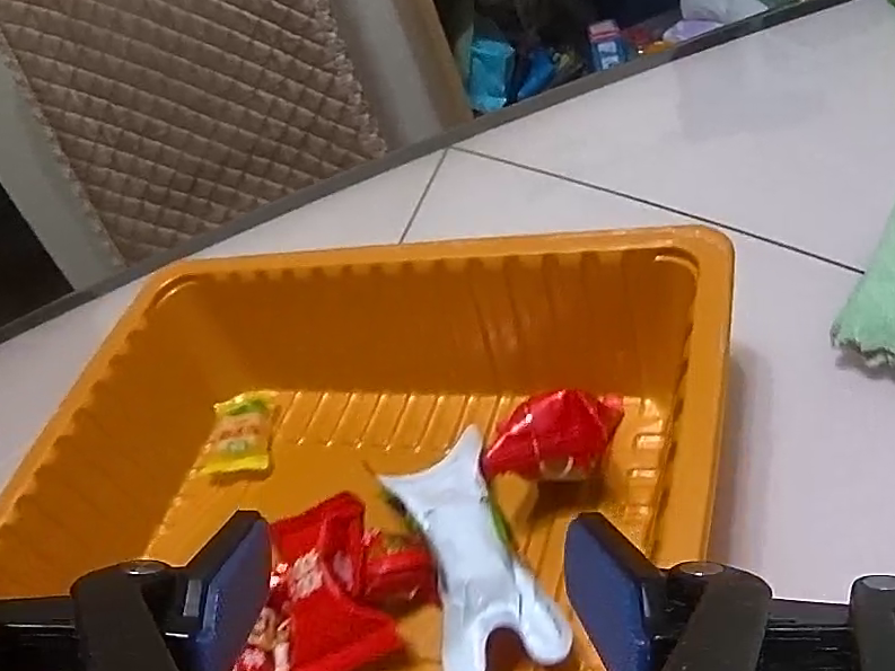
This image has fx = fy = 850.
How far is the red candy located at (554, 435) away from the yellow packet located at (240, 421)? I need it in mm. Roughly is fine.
About 167 millimeters.
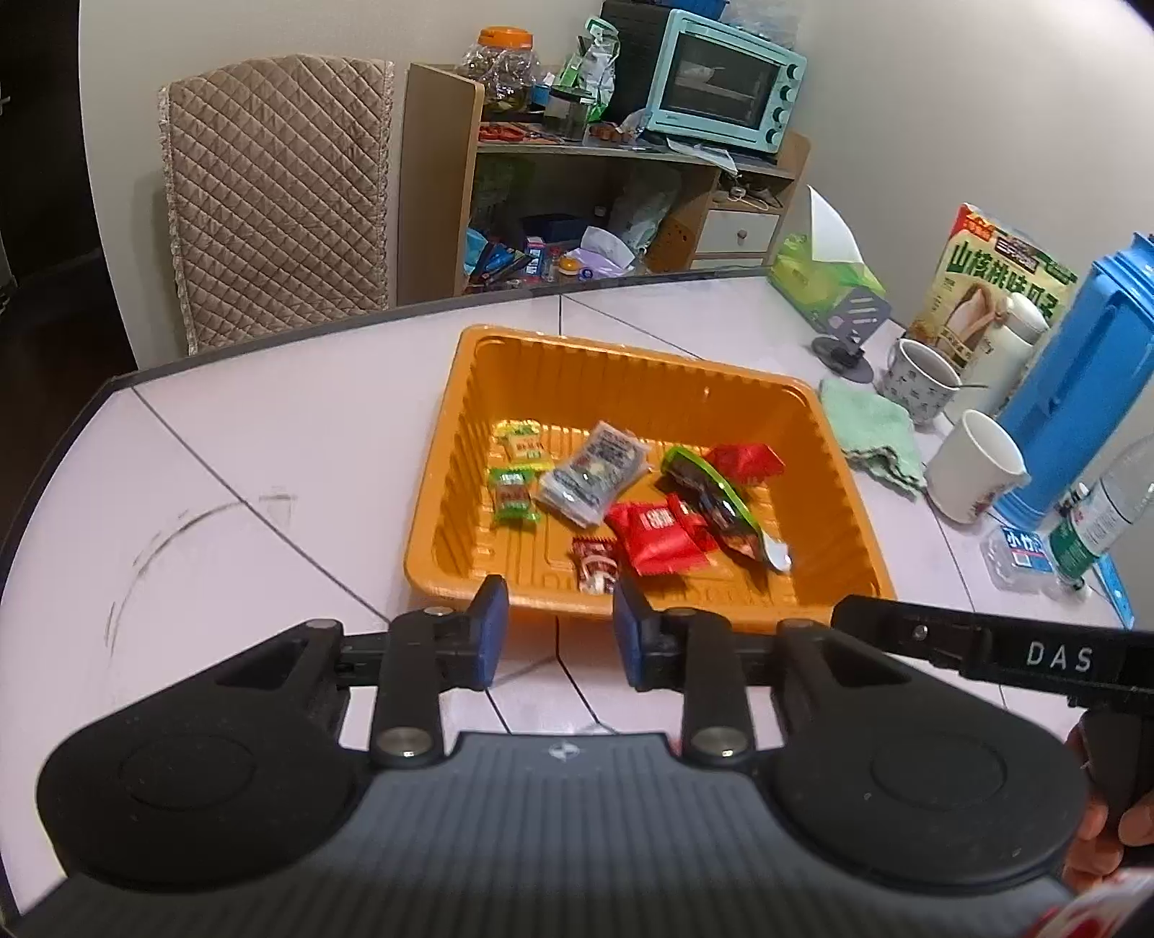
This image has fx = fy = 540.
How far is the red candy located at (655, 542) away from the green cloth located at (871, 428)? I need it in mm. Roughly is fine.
About 291 millimeters.
